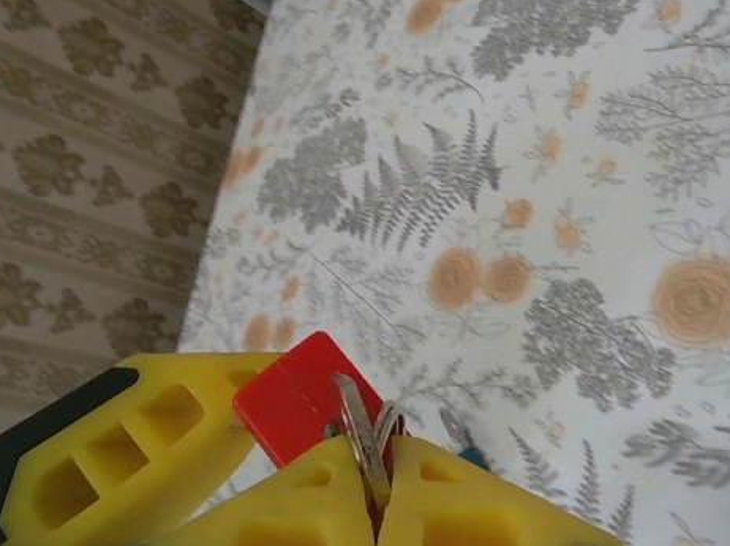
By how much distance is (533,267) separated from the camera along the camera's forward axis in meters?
0.35

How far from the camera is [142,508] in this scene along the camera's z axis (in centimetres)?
12.3

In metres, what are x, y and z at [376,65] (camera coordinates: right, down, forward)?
(0.010, -0.178, 0.520)

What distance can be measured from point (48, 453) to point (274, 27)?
0.66 m

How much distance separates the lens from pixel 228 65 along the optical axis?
0.78m

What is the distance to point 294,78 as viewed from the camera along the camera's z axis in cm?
62.3

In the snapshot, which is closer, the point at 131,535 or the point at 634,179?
the point at 131,535

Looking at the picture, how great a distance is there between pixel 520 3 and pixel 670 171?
0.18m

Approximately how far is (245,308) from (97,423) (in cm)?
44.4

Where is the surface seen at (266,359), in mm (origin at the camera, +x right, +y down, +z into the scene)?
(-21, 18, 135)

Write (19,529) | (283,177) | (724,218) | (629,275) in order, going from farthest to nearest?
1. (283,177)
2. (629,275)
3. (724,218)
4. (19,529)

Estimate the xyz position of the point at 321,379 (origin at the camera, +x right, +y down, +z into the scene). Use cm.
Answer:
(-0.7, 1.8, 10.8)

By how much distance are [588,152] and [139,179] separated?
1.729 feet

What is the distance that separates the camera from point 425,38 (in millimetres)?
479

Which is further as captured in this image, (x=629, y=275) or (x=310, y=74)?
(x=310, y=74)

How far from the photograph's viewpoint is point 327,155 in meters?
0.54

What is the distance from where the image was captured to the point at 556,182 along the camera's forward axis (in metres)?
0.35

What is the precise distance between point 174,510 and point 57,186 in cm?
59.4

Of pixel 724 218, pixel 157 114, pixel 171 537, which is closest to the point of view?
pixel 171 537

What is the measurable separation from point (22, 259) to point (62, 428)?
1.893ft

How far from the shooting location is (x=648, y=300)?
29.2 centimetres

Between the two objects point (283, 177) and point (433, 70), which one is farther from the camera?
point (283, 177)

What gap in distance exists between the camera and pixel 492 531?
0.237ft
